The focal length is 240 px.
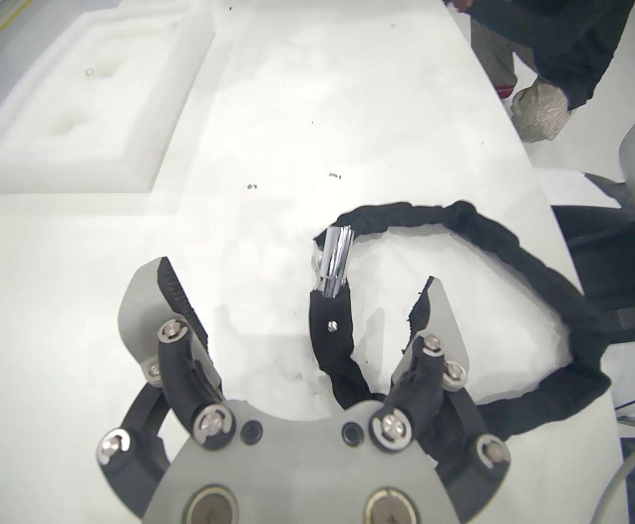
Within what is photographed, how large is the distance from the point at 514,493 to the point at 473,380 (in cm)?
7.5

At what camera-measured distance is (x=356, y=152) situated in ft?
0.776

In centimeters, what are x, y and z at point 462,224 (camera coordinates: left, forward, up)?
(-12.7, 18.7, 3.4)

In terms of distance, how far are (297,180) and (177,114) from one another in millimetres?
169

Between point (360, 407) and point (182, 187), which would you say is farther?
point (182, 187)

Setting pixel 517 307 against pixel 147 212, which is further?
pixel 147 212

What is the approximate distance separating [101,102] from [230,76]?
0.148 m

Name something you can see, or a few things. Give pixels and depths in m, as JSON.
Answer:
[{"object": "single chrome cylinder", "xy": [334, 261], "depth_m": 0.155}]

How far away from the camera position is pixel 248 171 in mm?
230

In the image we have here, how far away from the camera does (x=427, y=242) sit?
0.654ft

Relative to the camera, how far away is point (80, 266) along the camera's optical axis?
196mm

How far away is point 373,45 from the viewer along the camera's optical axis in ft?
1.008

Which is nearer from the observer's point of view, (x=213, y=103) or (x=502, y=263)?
(x=502, y=263)

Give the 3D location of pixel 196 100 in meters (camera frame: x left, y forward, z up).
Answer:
(0.127, 0.271, 0.195)

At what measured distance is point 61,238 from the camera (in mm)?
206

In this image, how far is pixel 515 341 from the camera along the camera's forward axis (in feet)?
0.554

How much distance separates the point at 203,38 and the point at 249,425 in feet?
1.449

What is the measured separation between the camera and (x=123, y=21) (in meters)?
0.297
